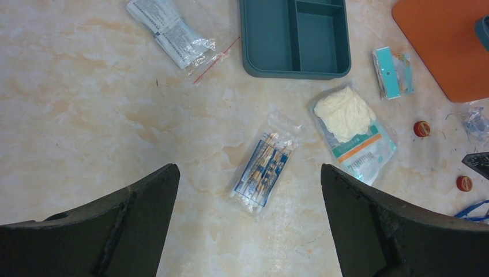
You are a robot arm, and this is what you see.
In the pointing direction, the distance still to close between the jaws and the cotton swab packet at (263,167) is 9.7 centimeters.
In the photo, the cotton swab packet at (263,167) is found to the right of the gripper.
